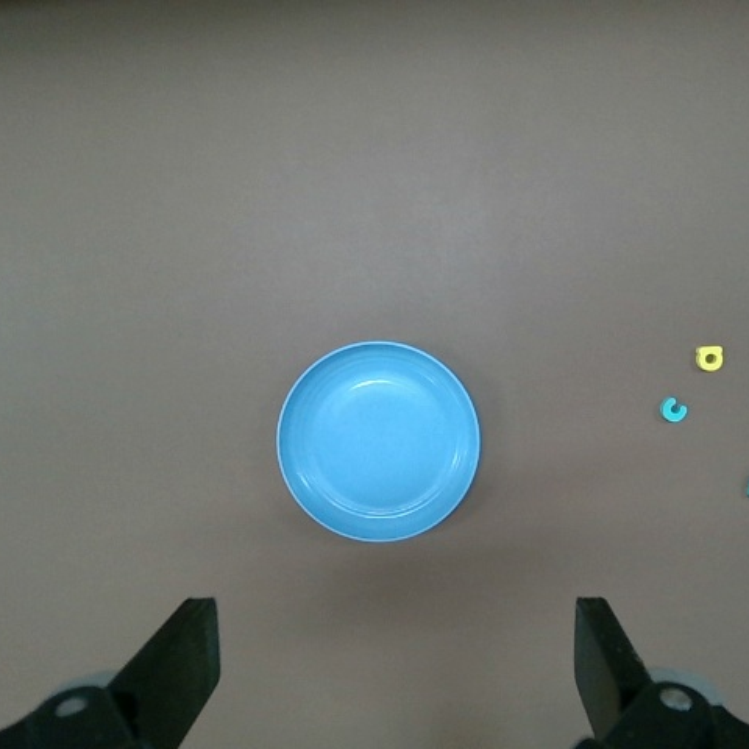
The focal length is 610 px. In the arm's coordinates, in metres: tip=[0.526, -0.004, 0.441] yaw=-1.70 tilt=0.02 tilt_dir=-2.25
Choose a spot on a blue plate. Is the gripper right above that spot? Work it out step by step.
Blue plate: at (378, 436)
Spot straight below the gripper: (421, 401)
Gap right in the image ≈ -0.044 m
Gap up in the image ≈ -0.035 m
Image right, in the arm's axes = (cos(yaw), sin(yaw)) = (cos(-1.70), sin(-1.70)) = (-0.129, -0.992)
Image up, in the arm's axes = (-sin(yaw), cos(yaw)) = (0.992, -0.129)
Move = gap right × image right + gap up × image up = -0.044 × (-0.129, -0.992) + (-0.035) × (0.992, -0.129) = (-0.029, 0.048) m
Goal = tip + move = (0.526, -0.004) + (-0.029, 0.048) = (0.497, 0.044) m
Distance to move = √((-0.029)² + 0.048²) = 0.056 m
Lined up (within 0.02 m)? 0.056 ≥ 0.02, so no
